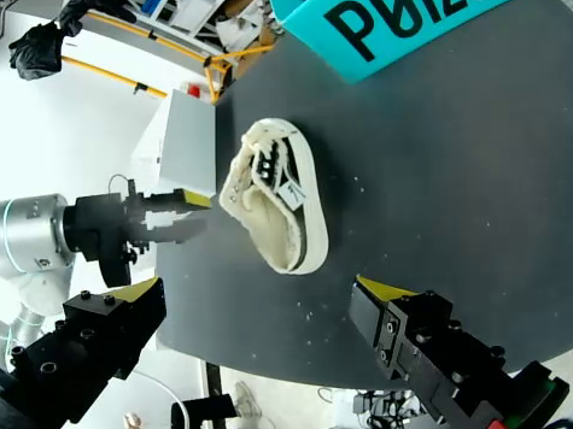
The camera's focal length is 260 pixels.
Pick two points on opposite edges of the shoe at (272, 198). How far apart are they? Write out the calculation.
True size ≈ 13.1 cm
Opposite edges: (223, 208), (317, 190)
Size in the image = sqrt((317 - 223)^2 + (208 - 190)^2) = 96 px
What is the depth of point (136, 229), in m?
0.288
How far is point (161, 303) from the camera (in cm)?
10.7
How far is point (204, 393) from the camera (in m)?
1.374
